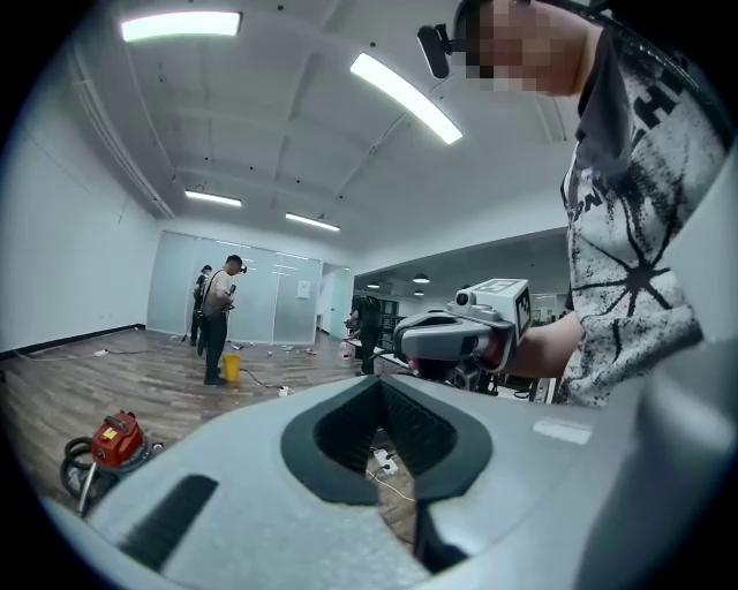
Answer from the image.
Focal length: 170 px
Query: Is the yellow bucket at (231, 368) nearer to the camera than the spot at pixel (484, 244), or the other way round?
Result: the yellow bucket at (231, 368)
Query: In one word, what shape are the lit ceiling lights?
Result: Rectangular
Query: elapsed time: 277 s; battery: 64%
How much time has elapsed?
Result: 277 seconds have elapsed.
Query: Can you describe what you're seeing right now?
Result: I see a wide room with several people standing in it, a red machine with a hose on the floor, and a person close by with a gripper device at their hand.
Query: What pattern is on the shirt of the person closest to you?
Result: Black speckles and splatters on white
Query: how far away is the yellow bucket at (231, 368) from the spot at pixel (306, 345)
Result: approx. 2.69m
